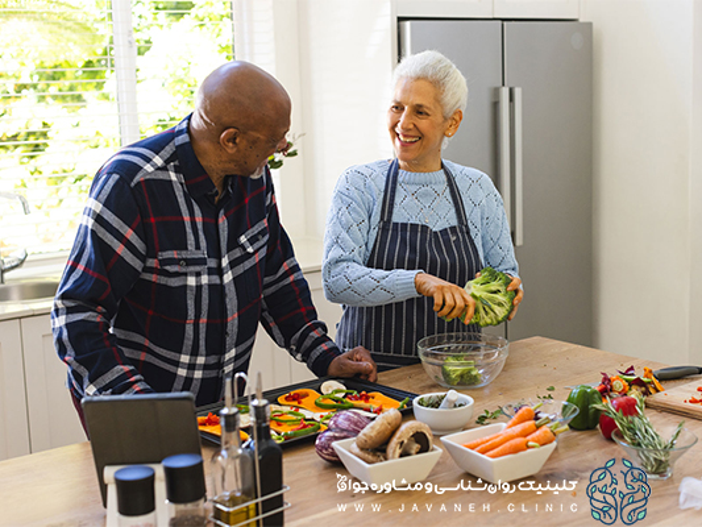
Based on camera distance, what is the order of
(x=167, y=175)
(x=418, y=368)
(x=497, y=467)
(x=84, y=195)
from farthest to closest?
(x=84, y=195)
(x=418, y=368)
(x=167, y=175)
(x=497, y=467)

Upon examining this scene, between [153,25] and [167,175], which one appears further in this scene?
[153,25]

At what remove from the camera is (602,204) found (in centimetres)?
380

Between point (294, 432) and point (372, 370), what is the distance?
1.34 feet

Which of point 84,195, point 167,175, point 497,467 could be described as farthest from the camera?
point 84,195

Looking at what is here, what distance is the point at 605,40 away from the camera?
368 cm

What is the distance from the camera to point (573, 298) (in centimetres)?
380

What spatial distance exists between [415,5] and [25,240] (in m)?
1.93

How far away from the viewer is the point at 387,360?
7.27ft

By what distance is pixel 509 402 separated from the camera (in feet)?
5.77

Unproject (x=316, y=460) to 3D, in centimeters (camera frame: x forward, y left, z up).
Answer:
(147, 6, -37)

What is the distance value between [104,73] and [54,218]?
2.24 ft

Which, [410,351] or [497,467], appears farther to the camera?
[410,351]

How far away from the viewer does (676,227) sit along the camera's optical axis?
3471 mm

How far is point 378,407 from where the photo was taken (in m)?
1.66

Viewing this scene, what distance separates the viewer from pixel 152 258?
171 centimetres

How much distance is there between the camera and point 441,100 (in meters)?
2.25

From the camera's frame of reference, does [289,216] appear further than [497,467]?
Yes

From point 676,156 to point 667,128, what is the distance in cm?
13

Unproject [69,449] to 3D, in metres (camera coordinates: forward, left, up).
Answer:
(1.56, 0.56, -0.37)

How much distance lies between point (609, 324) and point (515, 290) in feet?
6.33

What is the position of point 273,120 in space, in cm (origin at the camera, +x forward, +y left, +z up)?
(163, 16, 30)

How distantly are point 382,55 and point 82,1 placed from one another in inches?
52.1
